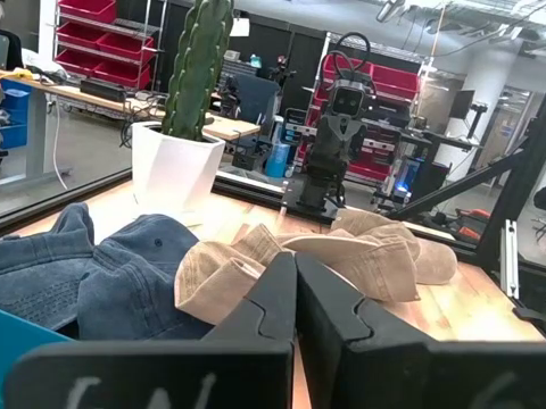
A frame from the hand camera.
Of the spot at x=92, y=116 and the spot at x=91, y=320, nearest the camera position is the spot at x=91, y=320.
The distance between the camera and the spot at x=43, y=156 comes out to 275.8 centimetres.
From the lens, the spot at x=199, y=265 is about 35.0 centimetres away.
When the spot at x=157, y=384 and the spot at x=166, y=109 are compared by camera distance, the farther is the spot at x=166, y=109.
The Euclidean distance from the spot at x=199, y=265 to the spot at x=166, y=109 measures 30.4 centimetres.
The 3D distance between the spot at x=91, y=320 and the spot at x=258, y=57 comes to 512.3 centimetres.
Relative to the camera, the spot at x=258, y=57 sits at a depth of 497.1 centimetres.
